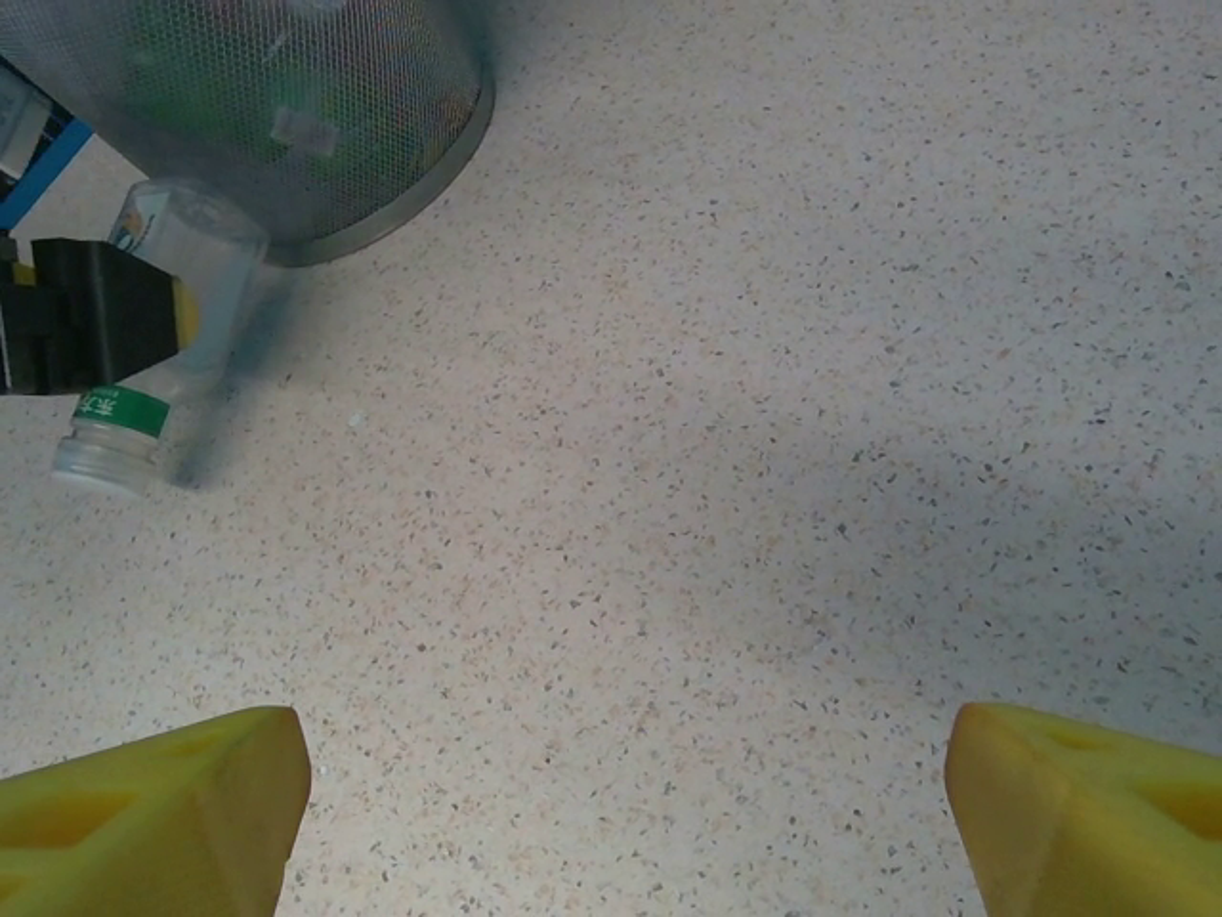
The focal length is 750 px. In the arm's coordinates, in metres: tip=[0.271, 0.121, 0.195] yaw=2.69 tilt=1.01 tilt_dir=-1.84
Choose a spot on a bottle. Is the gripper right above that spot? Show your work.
Bottle: pixel (176, 224)
Where the gripper would land: (785, 838)
Error right in the image ≈ -0.261 m
Error up in the image ≈ 0.282 m
Image right, in the arm's axes = (cos(yaw), sin(yaw)) = (cos(2.69), sin(2.69)) = (-0.900, 0.436)
Image up, in the arm's axes = (-sin(yaw), cos(yaw)) = (-0.436, -0.900)
Move = error right * image right + error up * image up = -0.261 * (-0.900, 0.436) + 0.282 * (-0.436, -0.900) = (0.112, -0.368) m
Goal = tip + move = (0.271, 0.121) + (0.112, -0.368) = (0.383, -0.247) m
Length of the move = sqrt(0.112^2 + (-0.368)^2) = 0.385 m
Lined up (within 0.02 m)? 0.385 >= 0.02, so no
